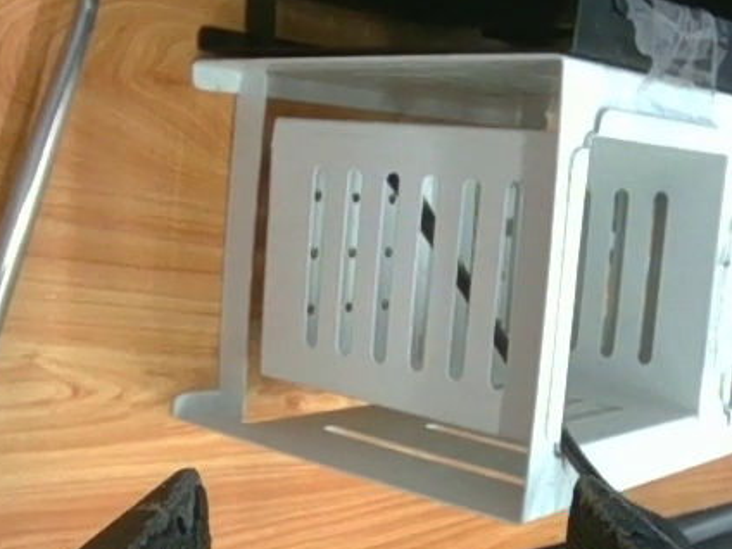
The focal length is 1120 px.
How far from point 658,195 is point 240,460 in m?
0.16

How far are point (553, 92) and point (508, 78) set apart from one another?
11 mm

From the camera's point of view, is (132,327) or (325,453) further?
(132,327)

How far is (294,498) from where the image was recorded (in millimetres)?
392

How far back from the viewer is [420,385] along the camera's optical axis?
11.45 inches

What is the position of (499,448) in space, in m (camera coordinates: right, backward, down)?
(0.034, -0.282, 0.044)

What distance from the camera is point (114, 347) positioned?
327 mm

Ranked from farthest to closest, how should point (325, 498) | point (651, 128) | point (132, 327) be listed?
point (325, 498)
point (132, 327)
point (651, 128)

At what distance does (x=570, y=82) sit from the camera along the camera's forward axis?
253mm

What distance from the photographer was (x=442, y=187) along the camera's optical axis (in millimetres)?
288

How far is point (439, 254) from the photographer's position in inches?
11.32

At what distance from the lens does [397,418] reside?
0.32m

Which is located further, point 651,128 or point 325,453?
point 325,453

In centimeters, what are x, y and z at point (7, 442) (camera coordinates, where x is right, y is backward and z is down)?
(-9.8, -30.5, 4.6)

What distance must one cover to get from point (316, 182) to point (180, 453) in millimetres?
99

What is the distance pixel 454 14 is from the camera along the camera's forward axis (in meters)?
0.29

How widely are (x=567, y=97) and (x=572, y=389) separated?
0.12m

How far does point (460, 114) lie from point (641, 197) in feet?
0.22

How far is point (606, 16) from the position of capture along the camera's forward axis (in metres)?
0.26

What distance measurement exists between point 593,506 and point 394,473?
0.544 ft

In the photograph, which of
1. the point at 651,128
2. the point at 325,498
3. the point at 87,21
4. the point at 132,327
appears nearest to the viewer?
the point at 651,128

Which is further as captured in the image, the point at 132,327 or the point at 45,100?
the point at 132,327

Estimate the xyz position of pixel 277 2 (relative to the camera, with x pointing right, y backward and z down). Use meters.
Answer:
(-0.026, -0.342, -0.081)
